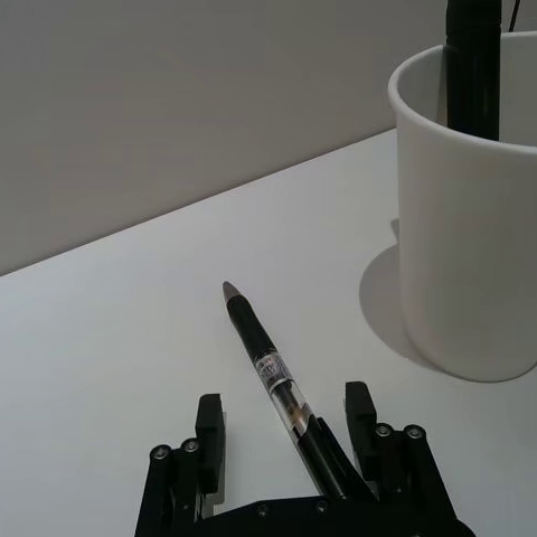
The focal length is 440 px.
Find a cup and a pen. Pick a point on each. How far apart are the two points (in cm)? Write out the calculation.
Cup: at (512, 220), depth ~ 11.7 cm
Pen: at (336, 478), depth ~ 15.9 cm
Gap across the image ~ 9.8 cm
Depth gap = 15.9 - 11.7 = 4.2 cm
Total distance = sqrt(gap across the image**2 + depth gap**2) = sqrt(9.8**2 + 4.2**2) = 10.7 cm
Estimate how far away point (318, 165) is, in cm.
32.3
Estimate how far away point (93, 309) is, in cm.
24.4
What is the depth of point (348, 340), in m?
0.21
